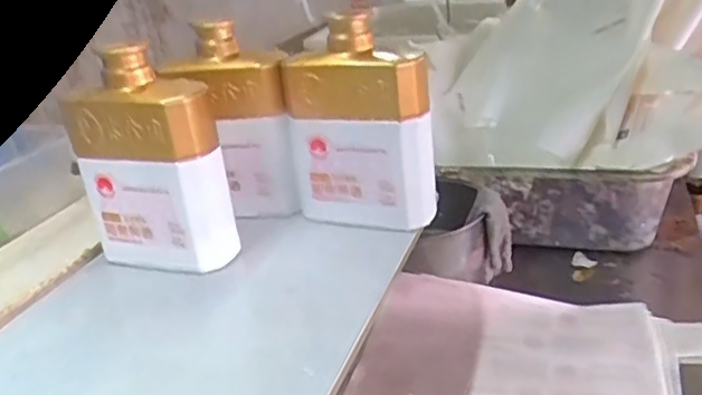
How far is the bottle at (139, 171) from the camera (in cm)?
49.0
